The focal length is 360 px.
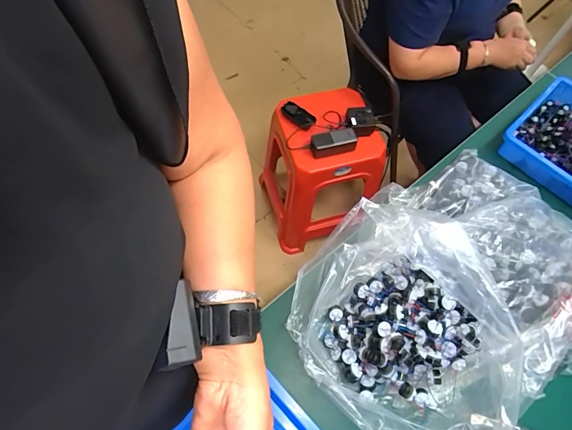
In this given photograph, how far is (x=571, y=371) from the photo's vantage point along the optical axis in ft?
1.762

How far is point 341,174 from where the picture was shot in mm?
1082

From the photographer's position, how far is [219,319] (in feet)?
1.012

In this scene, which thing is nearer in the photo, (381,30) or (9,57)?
(9,57)

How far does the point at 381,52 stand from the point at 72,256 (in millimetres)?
1099

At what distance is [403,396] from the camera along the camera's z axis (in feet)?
1.635

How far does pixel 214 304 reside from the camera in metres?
0.312

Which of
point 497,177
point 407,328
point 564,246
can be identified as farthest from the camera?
point 497,177

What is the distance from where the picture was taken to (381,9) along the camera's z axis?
1.040 m

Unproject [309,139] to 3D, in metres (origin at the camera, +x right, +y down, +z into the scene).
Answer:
(0.075, -0.227, 1.091)

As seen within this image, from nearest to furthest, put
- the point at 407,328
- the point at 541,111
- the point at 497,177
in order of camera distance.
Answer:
the point at 407,328 → the point at 497,177 → the point at 541,111

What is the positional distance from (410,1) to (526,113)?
409 millimetres

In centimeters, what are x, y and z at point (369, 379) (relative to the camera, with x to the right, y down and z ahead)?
(12.6, 24.8, 51.7)

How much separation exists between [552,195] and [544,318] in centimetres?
34.0

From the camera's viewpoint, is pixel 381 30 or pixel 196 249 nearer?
pixel 196 249

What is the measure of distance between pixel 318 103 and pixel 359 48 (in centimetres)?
20.2

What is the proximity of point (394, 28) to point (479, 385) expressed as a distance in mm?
917

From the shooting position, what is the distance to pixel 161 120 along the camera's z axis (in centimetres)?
23.5

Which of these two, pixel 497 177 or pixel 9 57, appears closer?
pixel 9 57

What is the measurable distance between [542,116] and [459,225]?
0.528 m

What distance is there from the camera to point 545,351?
475 millimetres

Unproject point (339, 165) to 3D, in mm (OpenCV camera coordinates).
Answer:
(159, -145, 1058)

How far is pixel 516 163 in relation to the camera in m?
0.736
